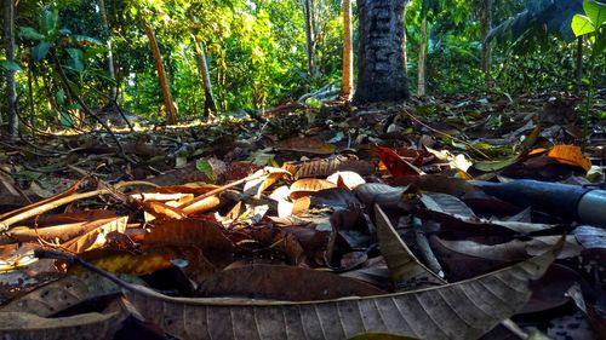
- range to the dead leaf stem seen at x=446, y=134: 169 centimeters
